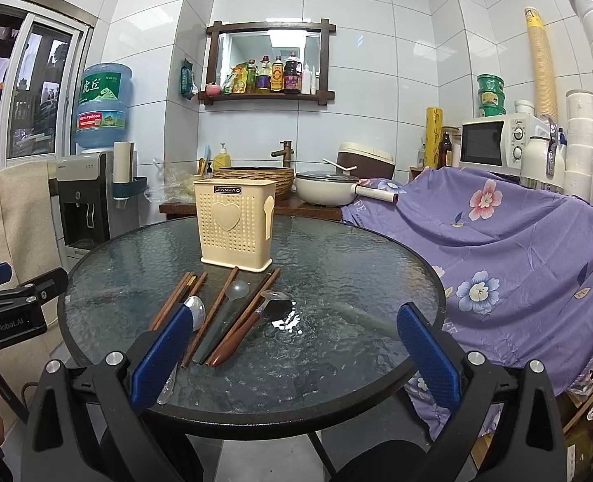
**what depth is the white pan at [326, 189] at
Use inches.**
Estimated at 39.0 inches.

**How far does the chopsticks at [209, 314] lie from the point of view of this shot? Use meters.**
The chopsticks at [209, 314] sits about 0.306 meters away.

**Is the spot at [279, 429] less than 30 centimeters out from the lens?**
yep

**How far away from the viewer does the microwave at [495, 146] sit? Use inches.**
I'd estimate 28.6 inches.

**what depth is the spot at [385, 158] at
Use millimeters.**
About 1178 millimeters.

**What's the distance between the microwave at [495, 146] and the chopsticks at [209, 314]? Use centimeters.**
Best guess: 110.9 centimeters.

